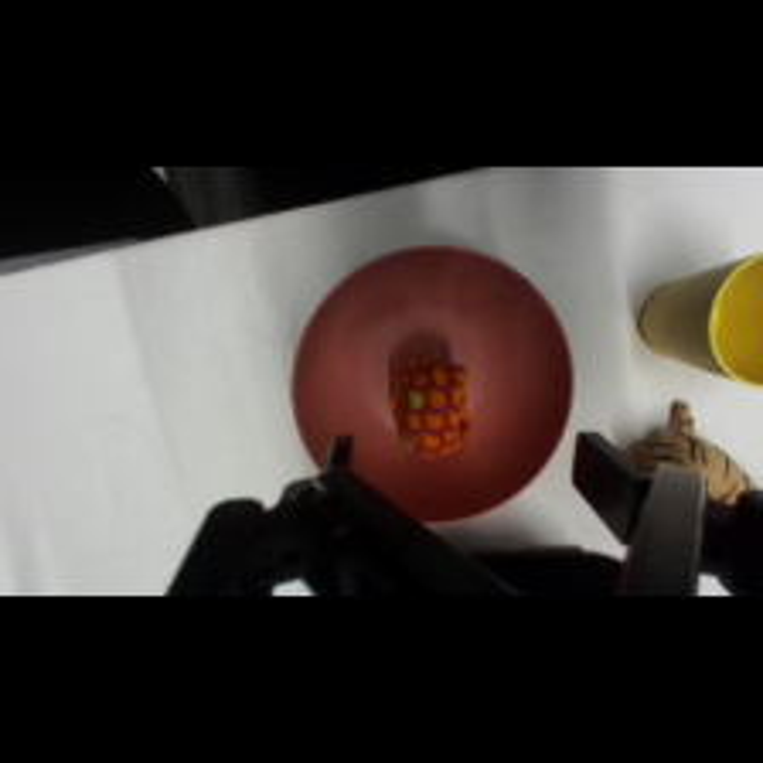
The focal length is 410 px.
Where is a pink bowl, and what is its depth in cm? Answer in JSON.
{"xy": [475, 311], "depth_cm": 29.5}
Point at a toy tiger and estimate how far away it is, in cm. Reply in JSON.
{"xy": [679, 444], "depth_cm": 28.6}
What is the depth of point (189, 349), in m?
0.309
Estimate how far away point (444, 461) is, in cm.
30.8
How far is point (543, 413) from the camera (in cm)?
27.4
